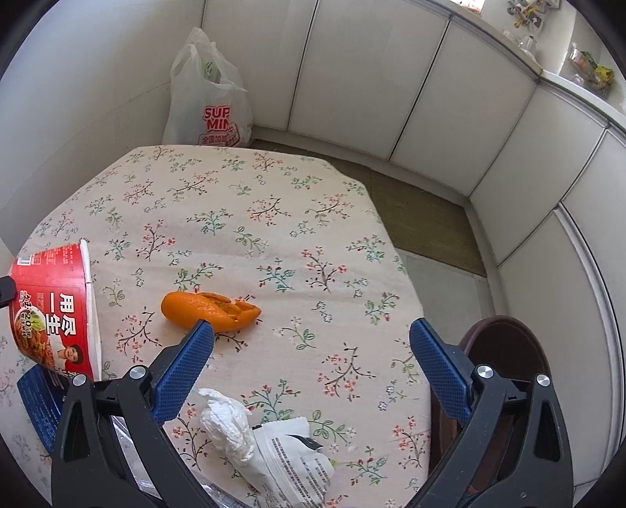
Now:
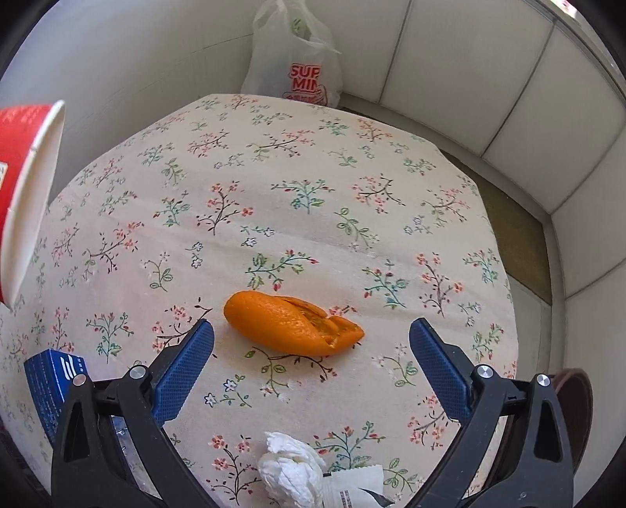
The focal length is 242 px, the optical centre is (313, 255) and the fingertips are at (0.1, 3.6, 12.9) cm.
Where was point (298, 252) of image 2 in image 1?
[209, 263]
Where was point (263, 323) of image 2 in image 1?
[186, 310]
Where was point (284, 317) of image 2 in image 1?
[199, 304]
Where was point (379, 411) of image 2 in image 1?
[288, 370]
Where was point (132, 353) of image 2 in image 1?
[102, 356]
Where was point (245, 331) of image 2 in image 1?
[176, 320]
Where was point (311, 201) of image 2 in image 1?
[216, 225]
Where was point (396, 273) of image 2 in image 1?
[284, 266]
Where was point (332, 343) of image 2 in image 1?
[236, 319]
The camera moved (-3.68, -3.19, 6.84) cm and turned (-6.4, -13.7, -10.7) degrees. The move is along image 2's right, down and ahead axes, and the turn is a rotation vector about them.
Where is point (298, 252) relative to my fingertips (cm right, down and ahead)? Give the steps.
Same point in image 1: (209, 263)
Lens distortion: small
Corrected for the turn = (209, 263) rotated by (6.4, 13.7, 10.7) degrees = (274, 223)
Parallax in y = 223 - 252 = -29 px
Pixels from centre = 223 - 255 = -32 px
Depth = (focal length * move down - pixels from centre * move ahead) / parallax = (242 * (-3.19) - (-32) * 6.84) / (-29) = (-771.98 - (-218.88)) / (-29) = -553.1 / (-29) = 19.1 cm
Right of the camera = (x - centre x) * depth / focal length = (298 - 313) * 19.1 / 242 = -1.2 cm
Down from the camera = (y - centre y) * depth / focal length = (252 - 255) * 19.1 / 242 = -0.2 cm
Offset = (right, down, depth) - fingertips = (-1.2, -0.2, 19.1) - (0.1, 3.6, 12.9) = (-1.3, -3.8, 6.2) cm
Would closing now pinch that exact spot? no
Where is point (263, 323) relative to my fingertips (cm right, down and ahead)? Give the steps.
Same point in image 1: (186, 310)
Lens distortion: large, but it has little effect on this depth
Corrected for the turn = (186, 310) rotated by (6.4, 13.7, 10.7) degrees = (249, 262)
Parallax in y = 262 - 323 = -61 px
Pixels from centre = 262 - 255 = 7 px
Depth = (focal length * move down - pixels from centre * move ahead) / parallax = (242 * (-3.19) - 7 * 6.84) / (-61) = (-771.98 - 47.88) / (-61) = -819.86 / (-61) = 13.4 cm
Right of the camera ≈ -2.9 cm
Down from the camera ≈ 3.9 cm
Offset = (right, down, depth) - fingertips = (-2.9, 3.9, 13.4) - (0.1, 3.6, 12.9) = (-3.0, 0.3, 0.5) cm
Would closing now pinch that exact spot? maybe
